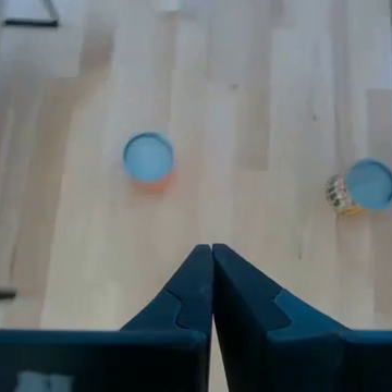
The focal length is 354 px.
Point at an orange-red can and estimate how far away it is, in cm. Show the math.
Position in the image: (148, 160)
Edges: (124, 162), (174, 162)
Size in the image = 174 - 124 = 50 px
Actual size ≈ 6.2 cm
Distance = focal length * actual size / size in the image = 354 * 6.2 / 50 = 43.9 cm
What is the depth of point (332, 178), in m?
0.488
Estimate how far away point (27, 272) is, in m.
0.462
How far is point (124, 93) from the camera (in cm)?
51.4
